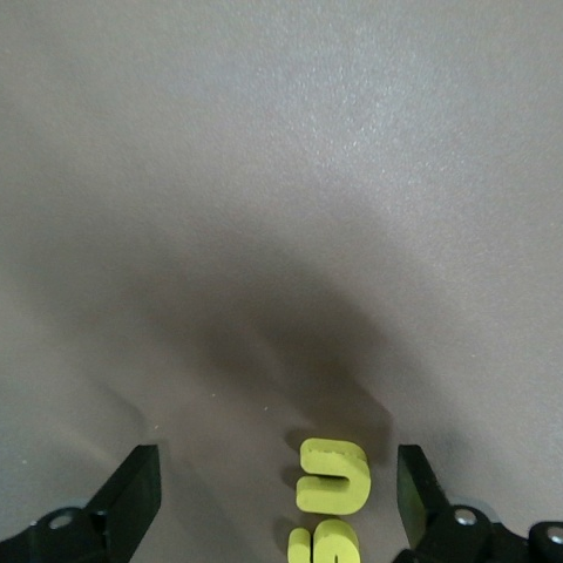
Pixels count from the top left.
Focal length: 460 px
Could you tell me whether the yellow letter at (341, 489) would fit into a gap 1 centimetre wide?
No.
